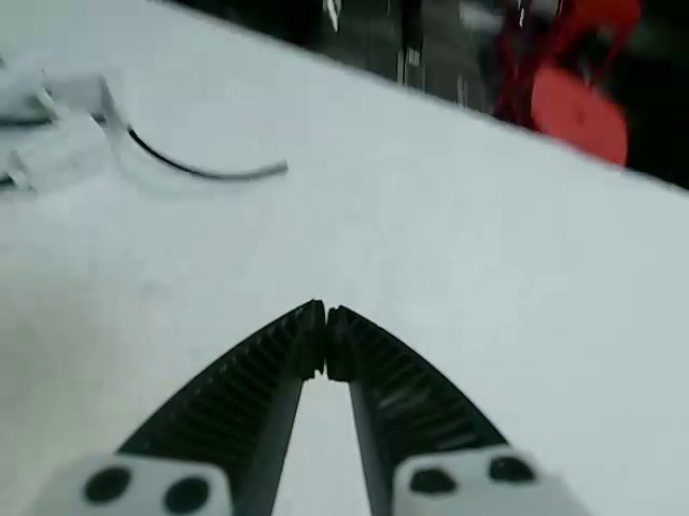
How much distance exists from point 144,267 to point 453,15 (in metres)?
2.040

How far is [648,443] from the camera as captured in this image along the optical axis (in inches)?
13.88

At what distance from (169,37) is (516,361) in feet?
1.220

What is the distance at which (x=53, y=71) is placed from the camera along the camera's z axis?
0.314 metres

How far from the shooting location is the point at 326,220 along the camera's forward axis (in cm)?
35.8

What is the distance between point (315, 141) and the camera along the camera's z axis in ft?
1.296

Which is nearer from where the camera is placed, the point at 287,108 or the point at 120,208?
the point at 120,208

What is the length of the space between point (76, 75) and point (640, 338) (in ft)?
1.527

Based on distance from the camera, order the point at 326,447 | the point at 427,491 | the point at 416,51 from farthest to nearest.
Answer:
the point at 416,51, the point at 326,447, the point at 427,491

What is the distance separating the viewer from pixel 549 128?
45.71 inches

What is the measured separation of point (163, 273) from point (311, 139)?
166mm

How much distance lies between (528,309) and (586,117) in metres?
1.048

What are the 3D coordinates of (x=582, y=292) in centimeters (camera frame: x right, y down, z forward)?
(19.1, 2.9, 40.9)

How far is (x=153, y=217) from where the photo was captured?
1.026ft

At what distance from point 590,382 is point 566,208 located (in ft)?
0.567

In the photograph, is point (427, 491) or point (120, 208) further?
point (120, 208)

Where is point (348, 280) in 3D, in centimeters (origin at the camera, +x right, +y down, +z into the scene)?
(-0.5, 1.5, 33.8)

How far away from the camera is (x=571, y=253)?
1.412 feet

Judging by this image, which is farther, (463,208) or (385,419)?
(463,208)

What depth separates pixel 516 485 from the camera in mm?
75

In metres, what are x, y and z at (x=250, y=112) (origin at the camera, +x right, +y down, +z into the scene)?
(-0.083, -0.116, 0.386)

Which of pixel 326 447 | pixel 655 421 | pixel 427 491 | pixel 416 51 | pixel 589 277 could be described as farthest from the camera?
pixel 416 51

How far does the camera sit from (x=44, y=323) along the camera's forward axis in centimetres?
26.0
